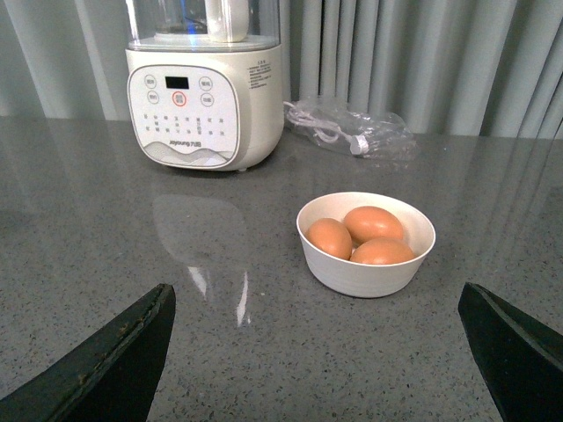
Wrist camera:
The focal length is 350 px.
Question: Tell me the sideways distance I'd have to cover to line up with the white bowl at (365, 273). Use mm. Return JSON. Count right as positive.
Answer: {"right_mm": 54}

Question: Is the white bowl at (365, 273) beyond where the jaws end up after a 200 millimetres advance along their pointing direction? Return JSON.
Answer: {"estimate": false}

